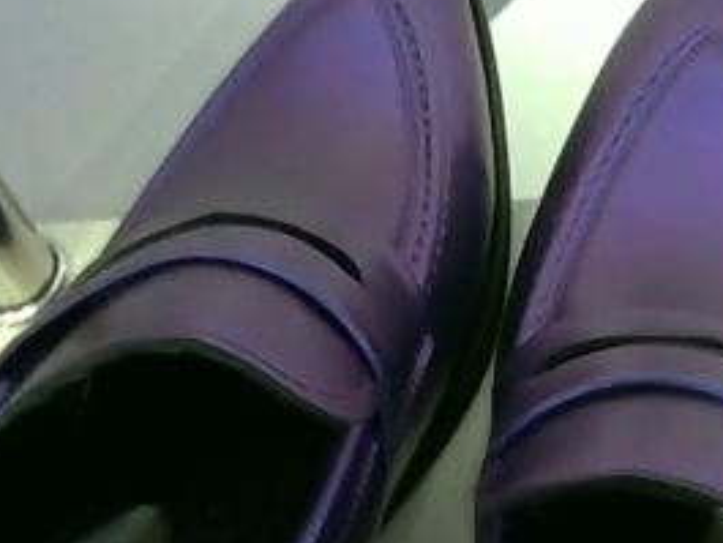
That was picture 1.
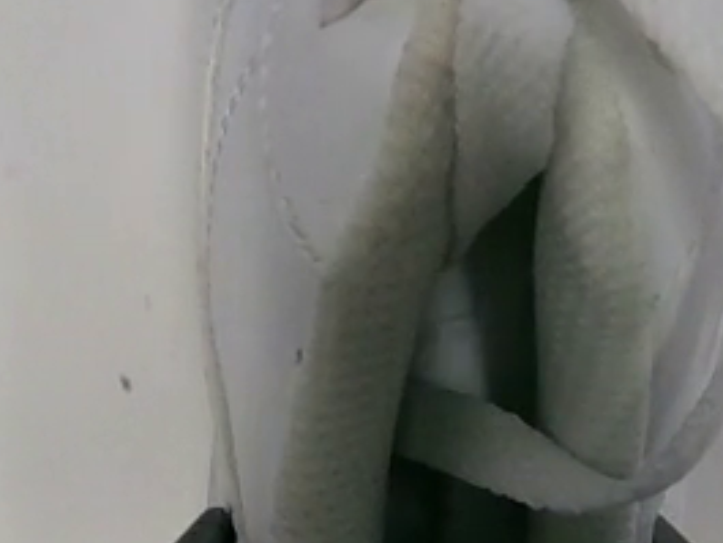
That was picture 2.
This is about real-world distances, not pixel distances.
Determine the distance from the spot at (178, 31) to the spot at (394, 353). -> 244 millimetres
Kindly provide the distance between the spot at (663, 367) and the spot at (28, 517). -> That's roughly 239 millimetres.
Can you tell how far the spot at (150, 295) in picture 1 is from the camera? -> Approximately 200 millimetres.
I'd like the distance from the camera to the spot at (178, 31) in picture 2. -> About 320 millimetres.
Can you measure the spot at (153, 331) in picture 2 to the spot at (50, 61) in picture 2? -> Approximately 86 millimetres.
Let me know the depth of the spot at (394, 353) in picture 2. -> That's 94 millimetres.
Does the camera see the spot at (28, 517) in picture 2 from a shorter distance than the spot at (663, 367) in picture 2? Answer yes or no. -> No
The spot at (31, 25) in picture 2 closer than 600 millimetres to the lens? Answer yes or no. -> Yes
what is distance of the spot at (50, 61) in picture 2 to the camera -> Maybe 327 millimetres.
